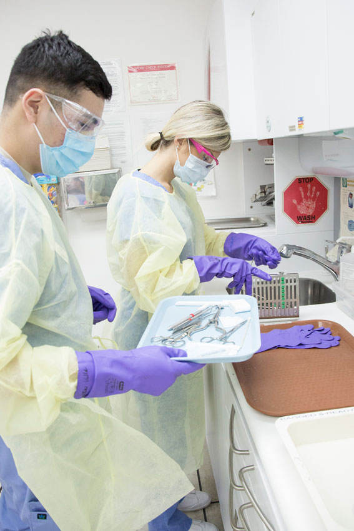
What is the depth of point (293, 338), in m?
1.230
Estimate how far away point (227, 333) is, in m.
1.000
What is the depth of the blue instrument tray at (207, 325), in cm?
107.7
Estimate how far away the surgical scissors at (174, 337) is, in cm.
101.8
